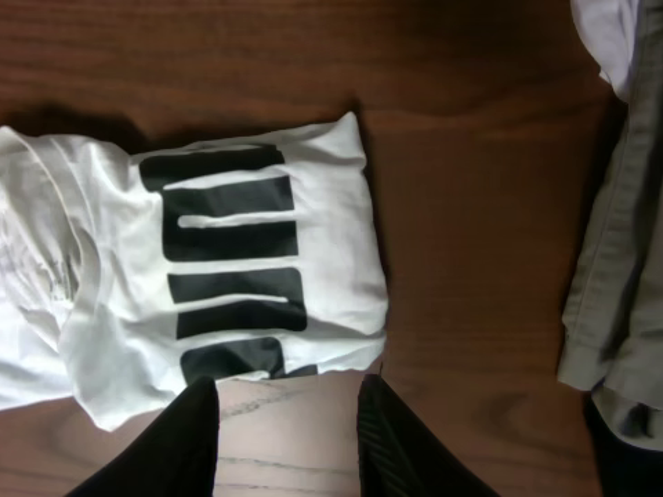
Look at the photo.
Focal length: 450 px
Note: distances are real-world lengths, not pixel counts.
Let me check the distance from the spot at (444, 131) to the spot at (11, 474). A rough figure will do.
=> 16 in
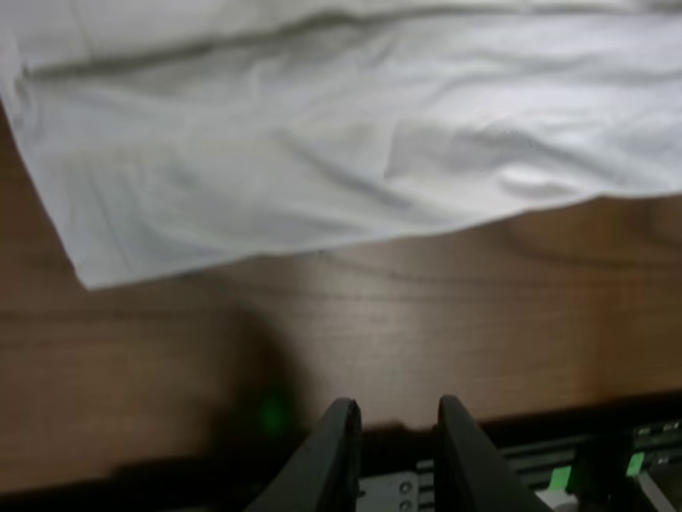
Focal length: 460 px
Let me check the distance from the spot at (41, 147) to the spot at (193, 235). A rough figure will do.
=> 3 in
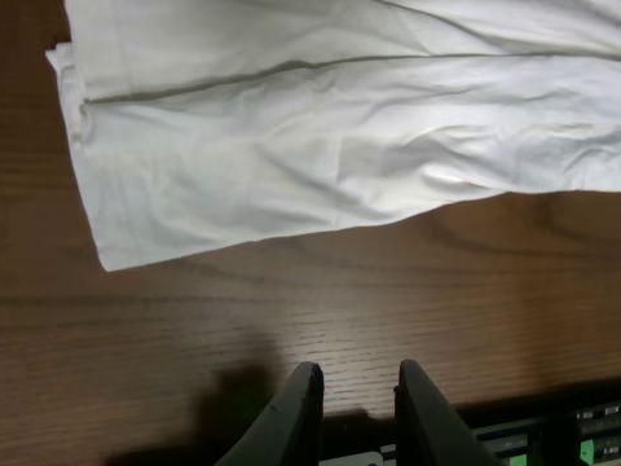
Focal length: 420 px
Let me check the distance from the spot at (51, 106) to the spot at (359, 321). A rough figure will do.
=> 10 in
